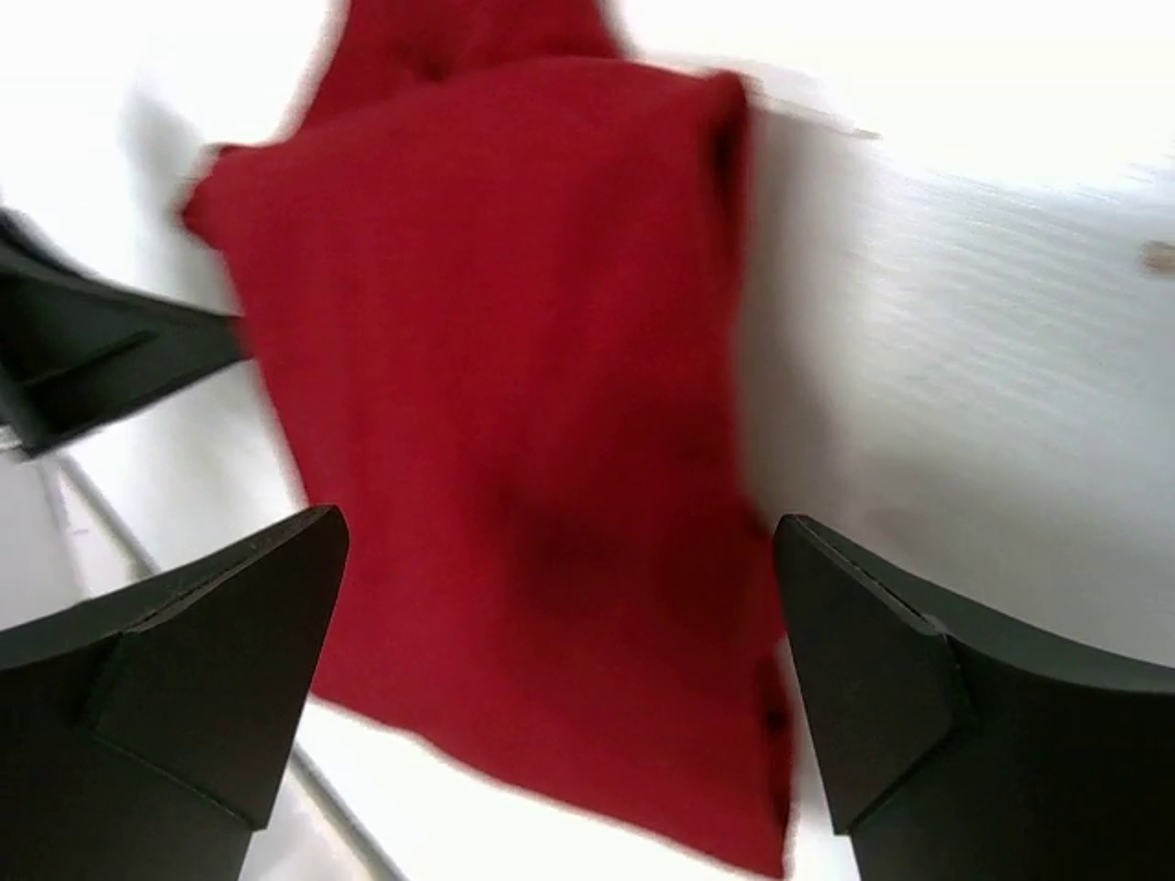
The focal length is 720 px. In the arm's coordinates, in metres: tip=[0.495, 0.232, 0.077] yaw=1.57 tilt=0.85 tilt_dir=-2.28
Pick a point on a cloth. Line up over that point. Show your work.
Cloth: pixel (483, 261)
Where the gripper would land: (631, 493)
Gap right in the picture: about -0.044 m
Gap up in the picture: about 0.049 m
Picture right, in the arm's axes = (cos(yaw), sin(yaw)) = (cos(1.57), sin(1.57)) = (0.001, 1.000)
Picture up, in the arm's axes = (-sin(yaw), cos(yaw)) = (-1.000, 0.001)
Move = gap right * picture right + gap up * picture up = -0.044 * (0.001, 1.000) + 0.049 * (-1.000, 0.001) = (-0.049, -0.044) m
Goal = tip + move = (0.495, 0.232) + (-0.049, -0.044) = (0.446, 0.188) m
Distance to move = sqrt((-0.049)^2 + (-0.044)^2) = 0.066 m
Lined up already (within 0.02 m)? 0.066 >= 0.02, so no
